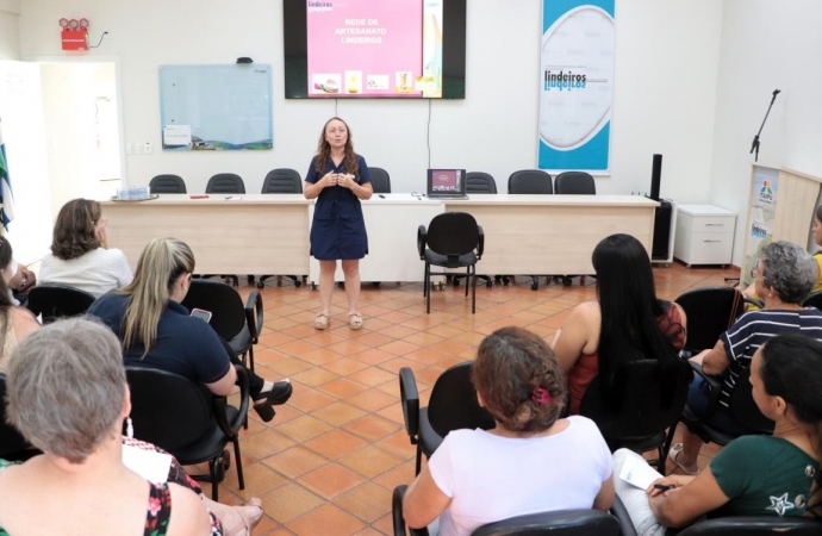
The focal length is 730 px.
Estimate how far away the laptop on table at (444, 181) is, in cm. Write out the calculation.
Endpoints: (426, 183), (465, 183)
Actual span ≈ 35.1 cm
Span in pixels = 465 − 426 = 39 px
Distance from the camera = focal length × actual span ÷ span in pixels = 730 × 35.1 ÷ 39 = 657.0 cm
